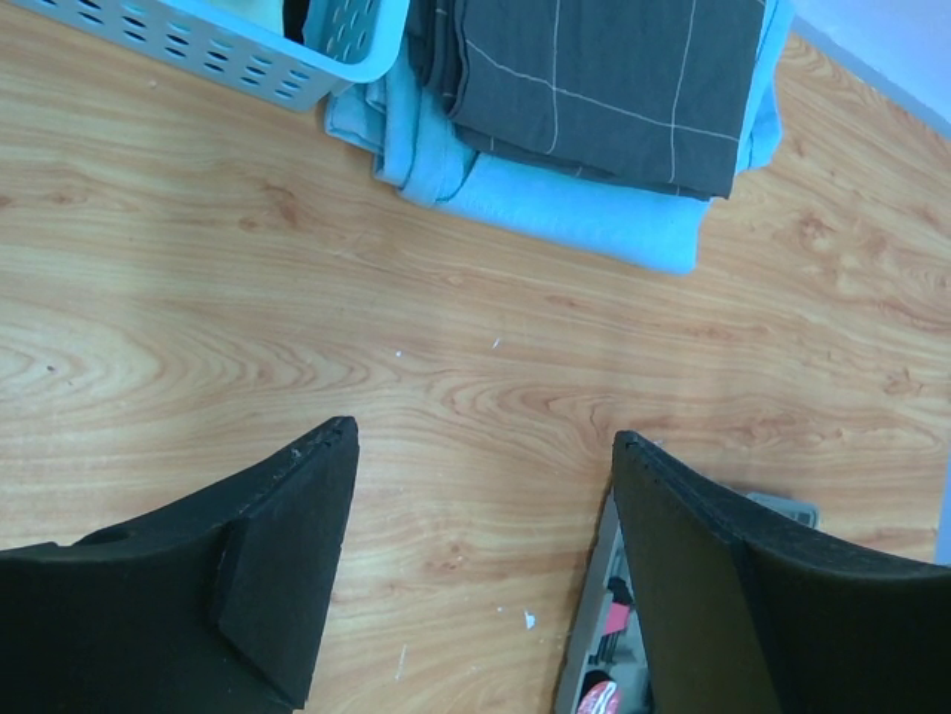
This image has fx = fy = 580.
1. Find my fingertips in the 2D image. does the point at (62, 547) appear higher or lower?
In the 2D image, the point at (62, 547) appears lower than the fingertips.
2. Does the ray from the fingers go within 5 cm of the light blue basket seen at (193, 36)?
No.
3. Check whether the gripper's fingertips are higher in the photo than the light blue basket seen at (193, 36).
No.
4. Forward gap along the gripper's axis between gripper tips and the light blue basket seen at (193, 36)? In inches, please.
About 5.9 in, forward only.
